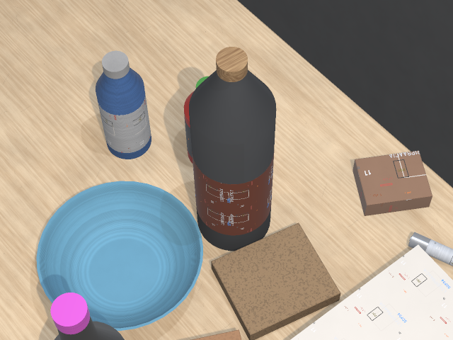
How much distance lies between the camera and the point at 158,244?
116.9cm

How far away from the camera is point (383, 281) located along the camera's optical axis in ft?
3.660

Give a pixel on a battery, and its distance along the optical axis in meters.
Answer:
(432, 248), 1.149 meters

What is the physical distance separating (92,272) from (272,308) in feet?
0.709

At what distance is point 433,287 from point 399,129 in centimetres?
62.1

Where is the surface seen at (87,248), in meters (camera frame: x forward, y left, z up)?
(1.167, 0.164, -0.092)

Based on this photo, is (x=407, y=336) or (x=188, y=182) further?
(x=188, y=182)

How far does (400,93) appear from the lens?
1.624 m

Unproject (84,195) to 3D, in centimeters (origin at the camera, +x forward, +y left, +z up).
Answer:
(116.0, 16.6, -3.0)

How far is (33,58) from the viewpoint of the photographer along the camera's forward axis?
1323mm

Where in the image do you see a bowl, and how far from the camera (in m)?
[122, 253], 1.165 m

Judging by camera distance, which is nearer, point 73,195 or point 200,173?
point 200,173

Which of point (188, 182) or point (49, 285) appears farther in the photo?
point (188, 182)

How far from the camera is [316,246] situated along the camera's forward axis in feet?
3.842

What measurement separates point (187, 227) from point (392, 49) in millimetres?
581

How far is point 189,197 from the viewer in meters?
1.208

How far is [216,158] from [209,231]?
17.1 centimetres

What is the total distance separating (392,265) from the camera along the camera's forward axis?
112.6 cm

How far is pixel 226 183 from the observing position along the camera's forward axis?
103.6 cm
